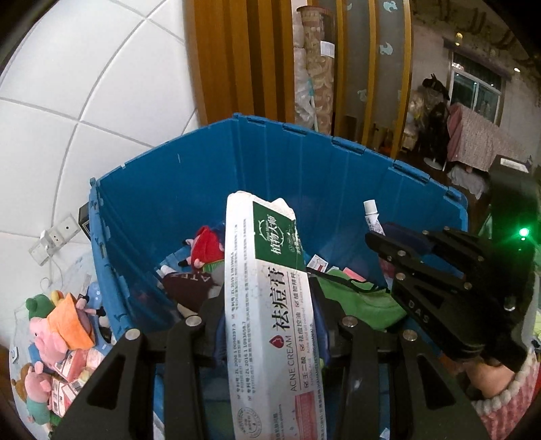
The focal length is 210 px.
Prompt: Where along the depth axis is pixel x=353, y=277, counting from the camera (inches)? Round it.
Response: Approximately 17 in.

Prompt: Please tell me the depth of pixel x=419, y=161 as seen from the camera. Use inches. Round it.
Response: Approximately 100 in.

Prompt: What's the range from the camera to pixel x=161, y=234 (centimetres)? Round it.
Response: Approximately 50 cm.

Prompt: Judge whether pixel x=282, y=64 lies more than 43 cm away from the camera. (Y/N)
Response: Y.

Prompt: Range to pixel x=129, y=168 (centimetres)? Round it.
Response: Approximately 37 cm.

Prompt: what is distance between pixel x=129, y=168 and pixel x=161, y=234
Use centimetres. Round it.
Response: Approximately 20 cm.

